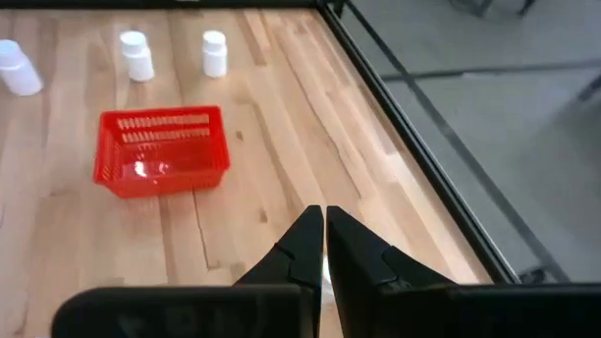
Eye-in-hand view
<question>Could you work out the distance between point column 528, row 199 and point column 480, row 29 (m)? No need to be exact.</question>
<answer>1.74 metres</answer>
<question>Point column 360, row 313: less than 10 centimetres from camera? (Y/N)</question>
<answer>Y</answer>
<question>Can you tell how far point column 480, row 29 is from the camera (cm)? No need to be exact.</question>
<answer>270 centimetres</answer>
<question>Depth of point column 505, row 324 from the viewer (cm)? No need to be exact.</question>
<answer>4 centimetres</answer>
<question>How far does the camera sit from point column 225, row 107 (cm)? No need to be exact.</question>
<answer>53 centimetres</answer>
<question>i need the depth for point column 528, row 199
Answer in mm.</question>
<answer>1657 millimetres</answer>
